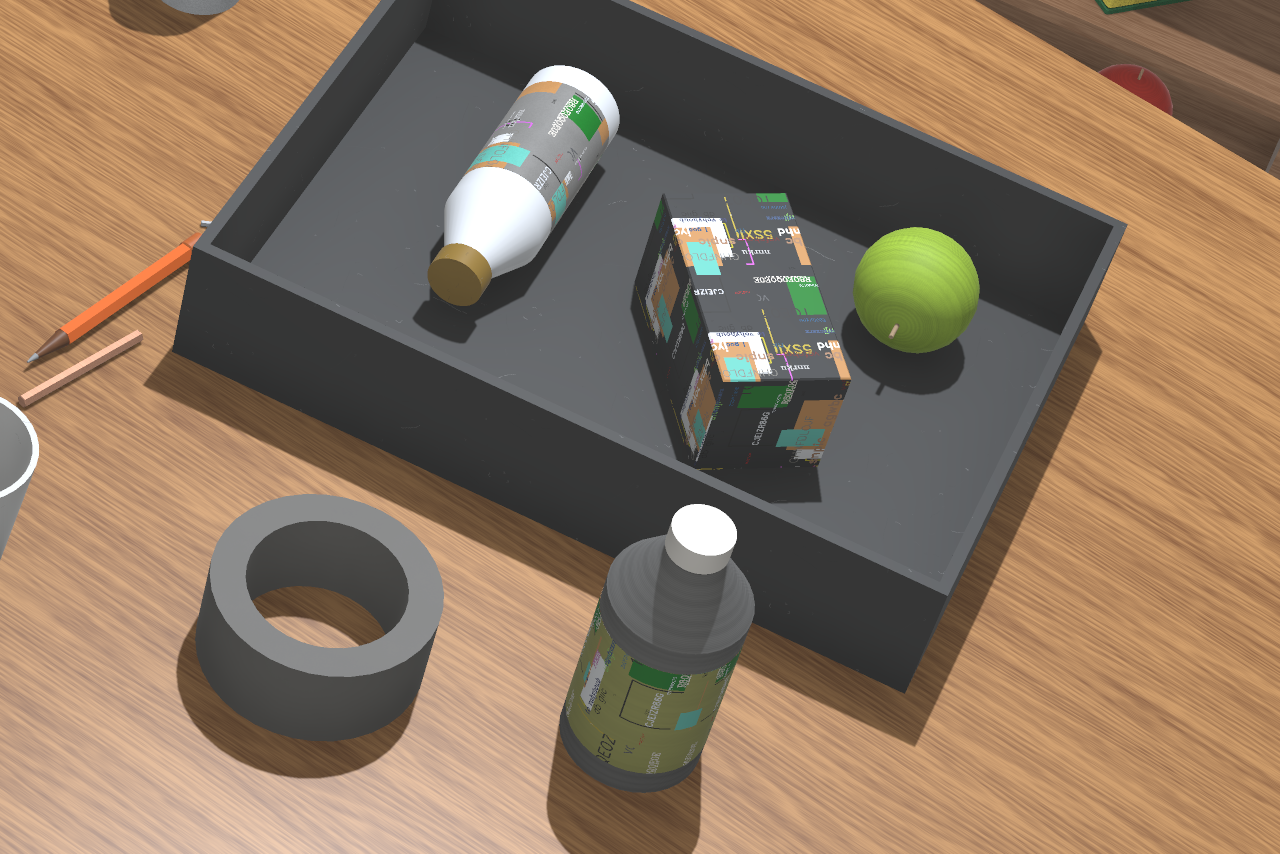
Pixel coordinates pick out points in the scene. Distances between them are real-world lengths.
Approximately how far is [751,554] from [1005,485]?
7.48 inches

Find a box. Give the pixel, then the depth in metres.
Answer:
(741,331), 1.930 metres

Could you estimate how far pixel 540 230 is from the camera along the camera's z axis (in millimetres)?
1990

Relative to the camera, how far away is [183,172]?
2.018 metres

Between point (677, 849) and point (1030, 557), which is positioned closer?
point (677, 849)

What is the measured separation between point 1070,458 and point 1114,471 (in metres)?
0.024

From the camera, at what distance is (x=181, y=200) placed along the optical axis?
200.4 cm

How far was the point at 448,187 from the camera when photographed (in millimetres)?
2051

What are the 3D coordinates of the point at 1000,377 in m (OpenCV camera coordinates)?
(0.190, -0.026, 2.048)

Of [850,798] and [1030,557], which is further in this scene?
[1030,557]

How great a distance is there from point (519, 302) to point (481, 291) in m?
0.046

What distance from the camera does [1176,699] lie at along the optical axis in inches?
75.82

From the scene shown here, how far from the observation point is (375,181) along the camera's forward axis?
204.2cm

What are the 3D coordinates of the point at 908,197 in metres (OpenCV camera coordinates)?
(0.143, -0.123, 2.079)

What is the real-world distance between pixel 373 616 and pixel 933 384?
1.164 ft

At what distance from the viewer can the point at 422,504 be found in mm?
1901

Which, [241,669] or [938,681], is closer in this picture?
[241,669]

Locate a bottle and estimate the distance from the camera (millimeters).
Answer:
(522, 181), 1988 millimeters

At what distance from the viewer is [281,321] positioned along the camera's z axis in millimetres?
1888
